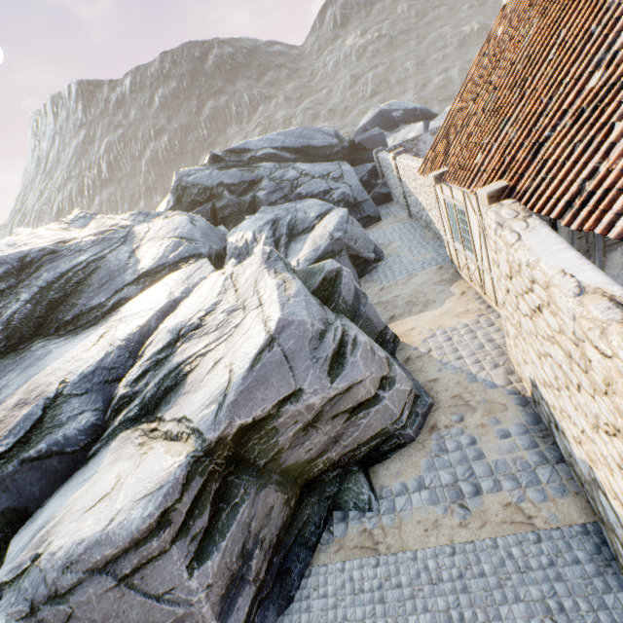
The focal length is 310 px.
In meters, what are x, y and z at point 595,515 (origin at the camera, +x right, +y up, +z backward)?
(3.33, -2.39, -3.65)

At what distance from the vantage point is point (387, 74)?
6116 cm

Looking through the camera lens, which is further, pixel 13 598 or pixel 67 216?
pixel 67 216

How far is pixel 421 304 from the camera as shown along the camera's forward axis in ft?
29.4

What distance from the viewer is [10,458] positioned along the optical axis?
5.36m

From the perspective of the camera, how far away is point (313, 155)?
21.3 meters

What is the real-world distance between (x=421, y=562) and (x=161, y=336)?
6003mm

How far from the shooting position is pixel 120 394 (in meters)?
6.10

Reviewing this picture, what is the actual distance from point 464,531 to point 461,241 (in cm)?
644

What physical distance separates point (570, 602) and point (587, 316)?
10.1 feet

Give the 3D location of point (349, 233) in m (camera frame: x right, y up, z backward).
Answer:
(1.50, 3.06, -12.15)

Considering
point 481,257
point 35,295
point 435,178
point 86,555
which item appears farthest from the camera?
point 35,295

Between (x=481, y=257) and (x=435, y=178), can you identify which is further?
(x=435, y=178)

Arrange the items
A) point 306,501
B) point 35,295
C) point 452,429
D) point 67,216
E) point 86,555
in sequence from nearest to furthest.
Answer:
point 86,555 → point 306,501 → point 452,429 → point 35,295 → point 67,216

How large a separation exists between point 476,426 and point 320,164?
18111 millimetres

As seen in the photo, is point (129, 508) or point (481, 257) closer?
point (129, 508)

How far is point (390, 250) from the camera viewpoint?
13.4m

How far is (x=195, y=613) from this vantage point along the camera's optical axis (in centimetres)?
355

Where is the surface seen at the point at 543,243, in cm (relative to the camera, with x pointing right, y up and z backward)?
(261, 76, -350)

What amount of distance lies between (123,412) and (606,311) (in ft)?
23.5

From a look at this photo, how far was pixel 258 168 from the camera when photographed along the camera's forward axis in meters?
19.6

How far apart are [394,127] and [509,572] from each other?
102 ft

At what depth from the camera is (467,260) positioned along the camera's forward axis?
8.27 meters
